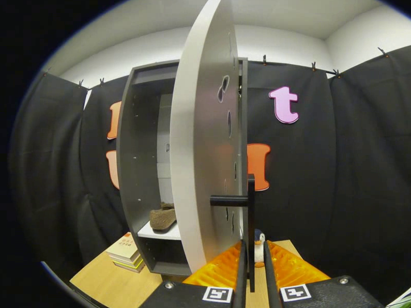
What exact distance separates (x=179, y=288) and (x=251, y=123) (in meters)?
0.984

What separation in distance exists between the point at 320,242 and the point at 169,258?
1.075 metres

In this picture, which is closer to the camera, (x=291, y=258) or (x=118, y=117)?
(x=291, y=258)

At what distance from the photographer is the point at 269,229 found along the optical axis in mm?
911

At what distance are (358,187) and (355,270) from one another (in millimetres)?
728

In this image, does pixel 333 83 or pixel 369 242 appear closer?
pixel 369 242

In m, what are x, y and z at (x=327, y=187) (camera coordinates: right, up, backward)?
(0.801, -0.248, -0.892)

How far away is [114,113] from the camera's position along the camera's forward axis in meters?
1.007

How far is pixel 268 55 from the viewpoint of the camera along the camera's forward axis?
1012mm

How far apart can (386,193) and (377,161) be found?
231 millimetres

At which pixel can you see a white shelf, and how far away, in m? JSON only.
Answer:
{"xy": [172, 234], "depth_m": 0.486}

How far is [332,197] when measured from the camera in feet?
2.908

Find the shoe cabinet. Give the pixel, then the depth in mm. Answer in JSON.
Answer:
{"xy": [143, 150], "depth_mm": 632}

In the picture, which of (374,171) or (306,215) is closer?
(374,171)

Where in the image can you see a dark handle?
(251, 223)

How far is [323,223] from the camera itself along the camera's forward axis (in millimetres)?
881

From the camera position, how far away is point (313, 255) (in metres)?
0.870

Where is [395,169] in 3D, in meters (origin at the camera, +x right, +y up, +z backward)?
(0.971, -0.055, -0.455)

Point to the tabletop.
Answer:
[115,285]

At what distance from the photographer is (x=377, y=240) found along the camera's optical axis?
462mm

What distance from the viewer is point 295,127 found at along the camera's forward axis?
943 mm
